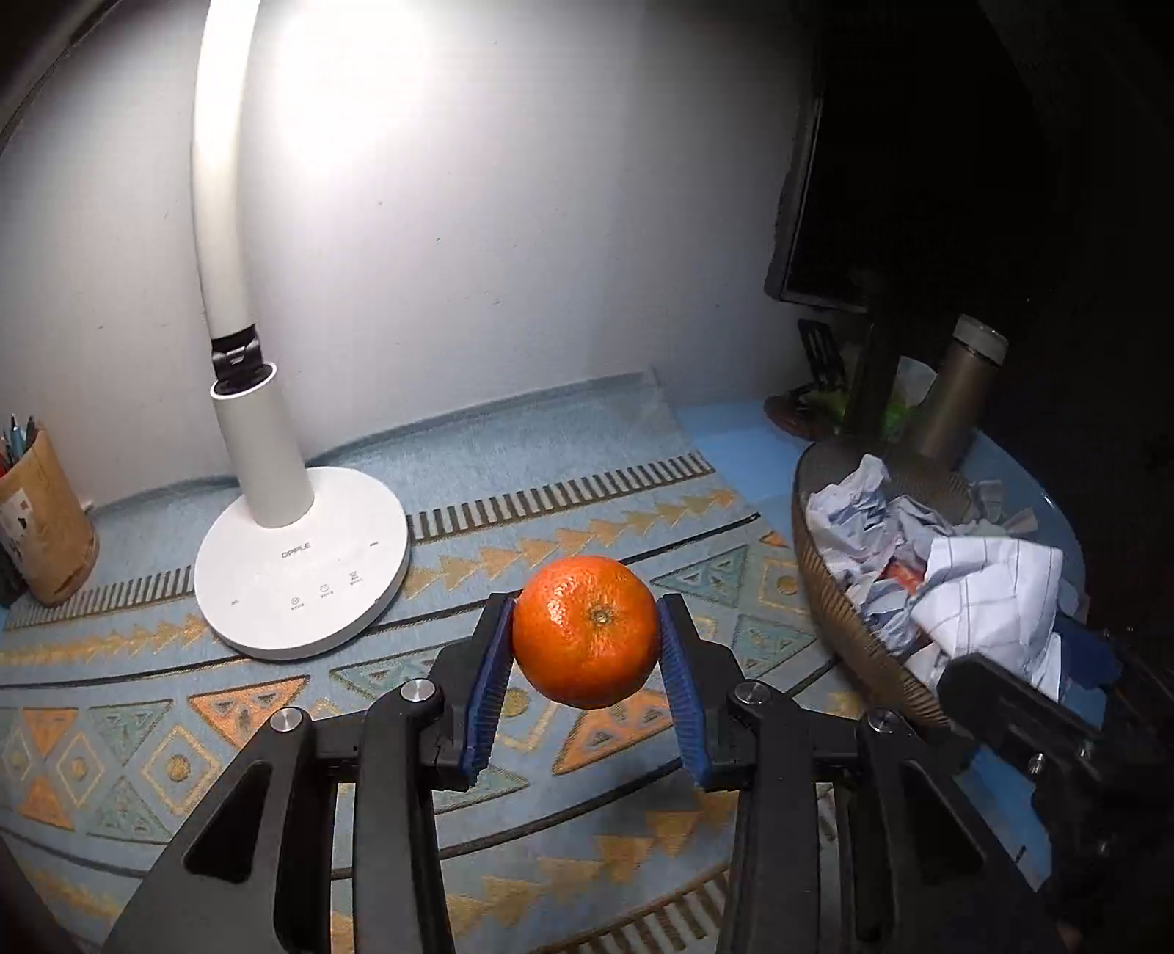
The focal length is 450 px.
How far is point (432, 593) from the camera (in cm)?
25.8
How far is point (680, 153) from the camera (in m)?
0.290
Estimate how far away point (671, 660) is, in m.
0.100
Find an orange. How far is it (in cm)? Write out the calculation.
Position in the image: (585, 617)
Opposite edges: (513, 632), (658, 632)
Size in the image = 658 − 513 = 145 px
Physical size ≈ 3.6 cm
Depth = focal length × physical size ÷ size in the image = 450 × 3.6 ÷ 145 = 11.2 cm
